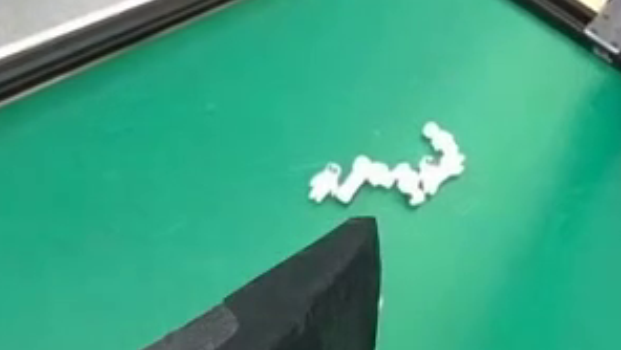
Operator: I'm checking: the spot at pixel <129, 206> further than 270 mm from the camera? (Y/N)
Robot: Y
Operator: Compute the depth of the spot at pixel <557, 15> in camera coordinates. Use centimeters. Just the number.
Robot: 79.8
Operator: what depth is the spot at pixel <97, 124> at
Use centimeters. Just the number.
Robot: 53.5
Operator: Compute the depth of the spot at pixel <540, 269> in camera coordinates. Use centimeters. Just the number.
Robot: 53.3
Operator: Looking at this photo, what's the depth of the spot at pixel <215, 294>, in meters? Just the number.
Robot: 0.462
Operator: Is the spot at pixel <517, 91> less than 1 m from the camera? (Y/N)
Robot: Y
